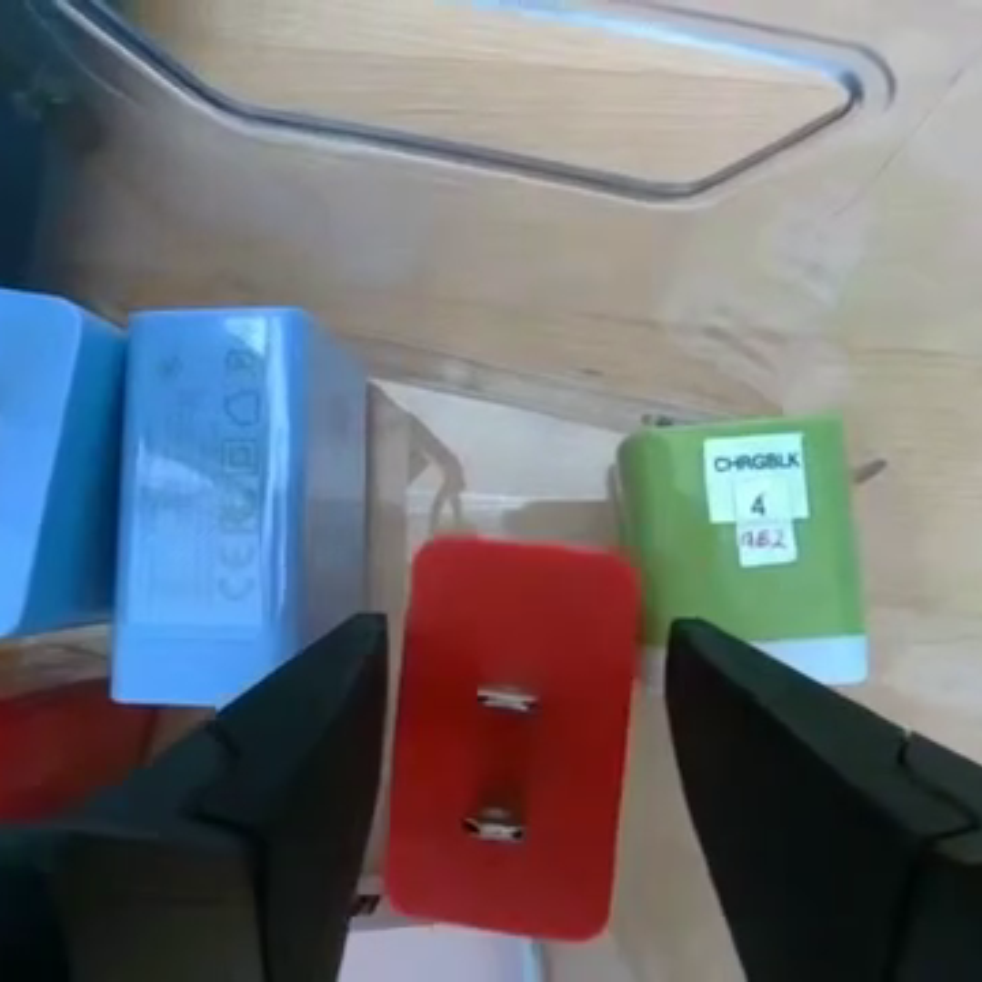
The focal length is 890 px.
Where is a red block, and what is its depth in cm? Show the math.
Pixel: (522, 631)
Endpoints: (490, 928), (531, 546)
Apparent span = √((531 − 490)² + (928 − 546)²) = 384 px
True span ≈ 4.5 cm
Distance from the camera = focal length × true span ÷ apparent span = 890 × 4.5 ÷ 384 = 10.4 cm
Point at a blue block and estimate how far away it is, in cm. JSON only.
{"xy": [244, 503], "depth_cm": 12.0}
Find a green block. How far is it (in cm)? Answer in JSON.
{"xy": [740, 533], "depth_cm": 12.4}
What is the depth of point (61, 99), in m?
0.18
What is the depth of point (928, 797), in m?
0.06
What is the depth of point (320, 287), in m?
0.17
